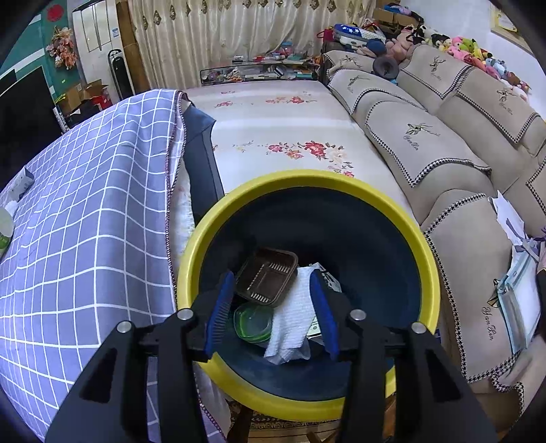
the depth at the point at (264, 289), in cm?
Estimated at 23.6 centimeters.
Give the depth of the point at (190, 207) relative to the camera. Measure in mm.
243 millimeters, roughly.
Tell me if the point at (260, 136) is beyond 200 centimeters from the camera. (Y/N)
N
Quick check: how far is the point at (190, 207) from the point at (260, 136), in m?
They're about 0.988 meters apart.
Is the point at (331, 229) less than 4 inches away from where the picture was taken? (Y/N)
N
